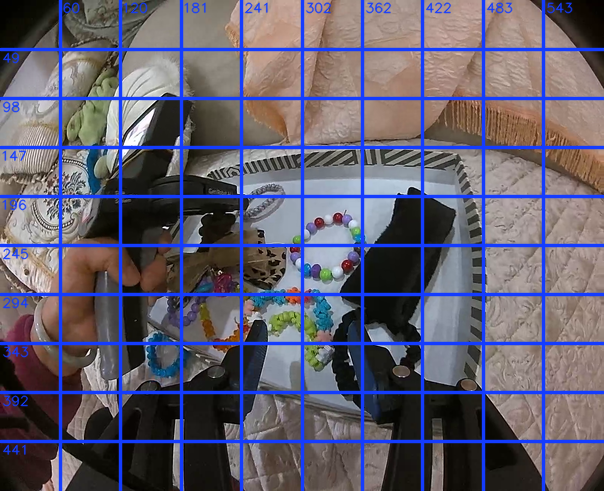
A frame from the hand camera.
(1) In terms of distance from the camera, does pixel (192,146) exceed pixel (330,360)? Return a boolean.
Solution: true
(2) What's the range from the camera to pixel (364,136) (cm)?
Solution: 27.7 centimeters
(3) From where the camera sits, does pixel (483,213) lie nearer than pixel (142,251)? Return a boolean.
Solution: false
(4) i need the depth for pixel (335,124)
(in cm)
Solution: 28.7 centimeters
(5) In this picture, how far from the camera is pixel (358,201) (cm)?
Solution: 22.1 centimeters
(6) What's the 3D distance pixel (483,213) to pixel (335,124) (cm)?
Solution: 23.1 centimeters
